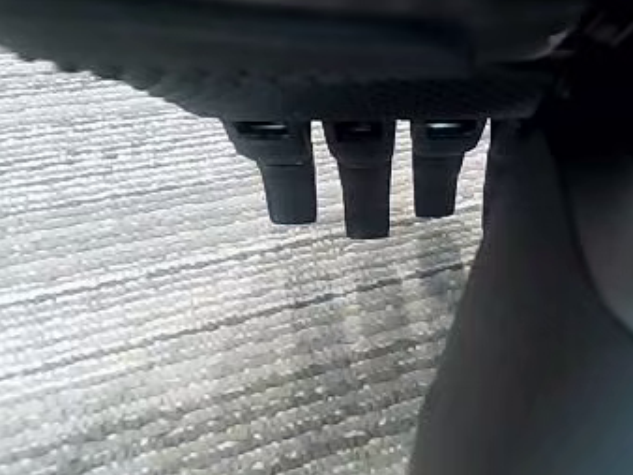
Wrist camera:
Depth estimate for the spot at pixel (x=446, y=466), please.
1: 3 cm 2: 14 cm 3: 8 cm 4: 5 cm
3
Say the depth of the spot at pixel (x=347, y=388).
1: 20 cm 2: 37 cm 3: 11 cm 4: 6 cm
1
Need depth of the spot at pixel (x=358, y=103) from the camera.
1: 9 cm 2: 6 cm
1
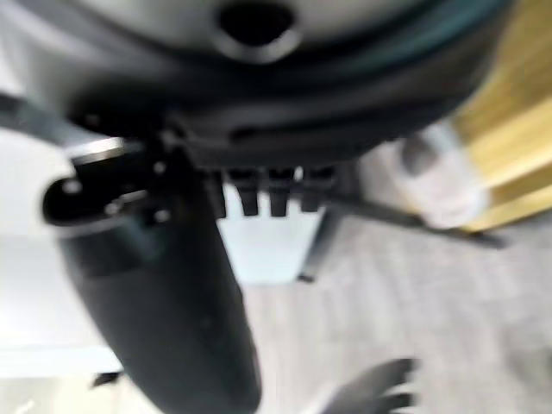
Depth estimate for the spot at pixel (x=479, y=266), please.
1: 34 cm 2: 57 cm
2
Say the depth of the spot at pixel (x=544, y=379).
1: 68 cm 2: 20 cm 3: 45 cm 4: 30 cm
3
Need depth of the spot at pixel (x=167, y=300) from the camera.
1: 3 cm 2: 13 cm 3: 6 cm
3
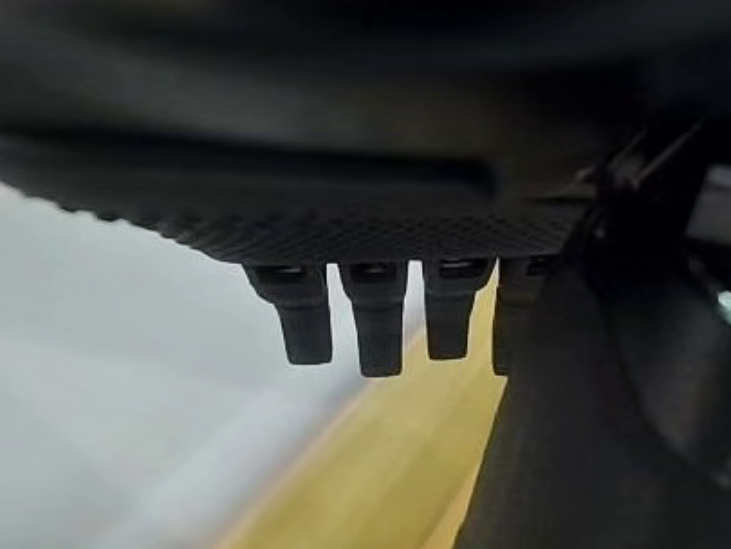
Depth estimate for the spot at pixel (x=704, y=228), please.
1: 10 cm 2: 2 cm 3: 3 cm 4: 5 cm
4
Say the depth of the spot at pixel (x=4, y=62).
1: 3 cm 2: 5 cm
2
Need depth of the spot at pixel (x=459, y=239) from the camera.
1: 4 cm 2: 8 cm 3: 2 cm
2
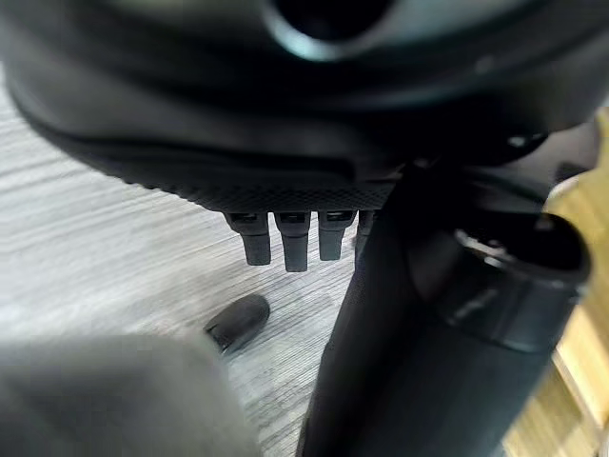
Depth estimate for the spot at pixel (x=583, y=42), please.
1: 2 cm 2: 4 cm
2
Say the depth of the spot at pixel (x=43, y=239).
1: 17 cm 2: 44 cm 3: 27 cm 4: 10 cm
2
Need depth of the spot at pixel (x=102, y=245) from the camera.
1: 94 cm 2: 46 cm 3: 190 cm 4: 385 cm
2
